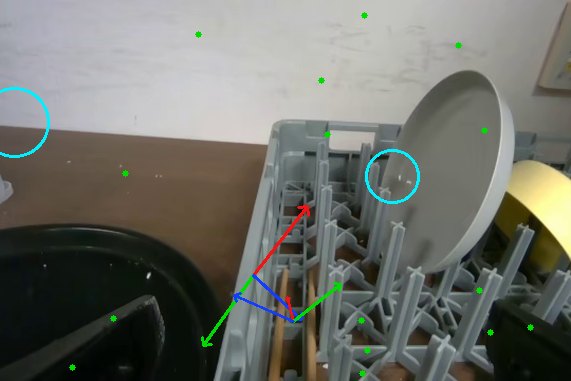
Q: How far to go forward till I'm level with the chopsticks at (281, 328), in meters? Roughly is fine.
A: 0.13
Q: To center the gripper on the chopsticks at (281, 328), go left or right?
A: left
